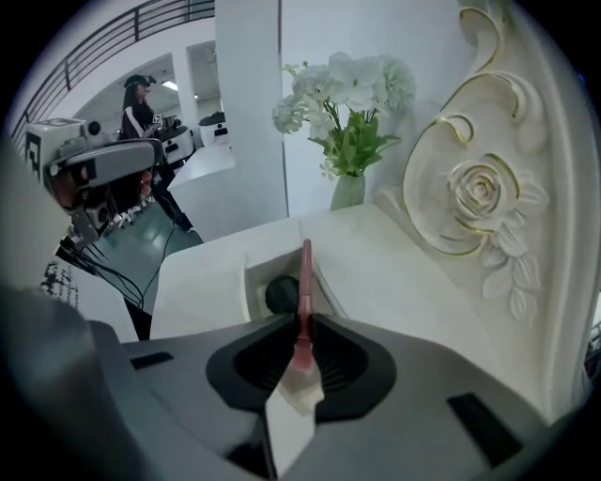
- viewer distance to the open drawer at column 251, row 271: 162 mm
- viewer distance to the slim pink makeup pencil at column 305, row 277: 130 mm
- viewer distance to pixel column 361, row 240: 160 mm
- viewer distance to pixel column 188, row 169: 650 mm
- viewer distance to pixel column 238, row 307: 192 mm
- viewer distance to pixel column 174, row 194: 538 mm
